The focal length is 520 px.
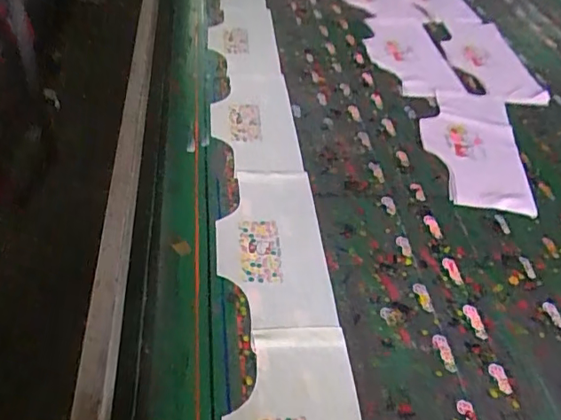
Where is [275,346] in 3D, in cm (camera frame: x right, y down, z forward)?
(-0.6, 14.8, 56.4)

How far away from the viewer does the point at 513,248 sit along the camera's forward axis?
28.31 inches

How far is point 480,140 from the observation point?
0.906 metres

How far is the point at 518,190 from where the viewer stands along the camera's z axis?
0.799 metres

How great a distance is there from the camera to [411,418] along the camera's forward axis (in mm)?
523

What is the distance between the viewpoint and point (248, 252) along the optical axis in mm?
658

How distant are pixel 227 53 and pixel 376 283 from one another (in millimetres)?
658

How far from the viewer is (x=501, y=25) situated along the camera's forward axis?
1.232 m

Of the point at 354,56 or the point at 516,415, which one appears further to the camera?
the point at 354,56

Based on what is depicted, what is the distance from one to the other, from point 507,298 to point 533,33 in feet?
2.689

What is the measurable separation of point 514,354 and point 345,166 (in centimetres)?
35.2

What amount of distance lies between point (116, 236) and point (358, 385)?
0.354 m

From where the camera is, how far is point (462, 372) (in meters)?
0.572

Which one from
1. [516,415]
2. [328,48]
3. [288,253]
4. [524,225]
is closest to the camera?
[516,415]

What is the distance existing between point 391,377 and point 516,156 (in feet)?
1.628

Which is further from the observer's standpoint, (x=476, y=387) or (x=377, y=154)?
(x=377, y=154)

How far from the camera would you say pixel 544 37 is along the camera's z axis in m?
1.218

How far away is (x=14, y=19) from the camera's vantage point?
1.769 metres

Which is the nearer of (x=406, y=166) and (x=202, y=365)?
(x=202, y=365)

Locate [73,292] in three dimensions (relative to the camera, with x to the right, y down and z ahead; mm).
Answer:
(-406, 163, 999)

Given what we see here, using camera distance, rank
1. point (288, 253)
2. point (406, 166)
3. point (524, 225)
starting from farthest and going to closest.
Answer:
point (406, 166)
point (524, 225)
point (288, 253)

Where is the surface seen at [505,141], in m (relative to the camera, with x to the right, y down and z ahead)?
(0.383, -0.117, 0.905)

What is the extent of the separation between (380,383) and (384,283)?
0.451ft
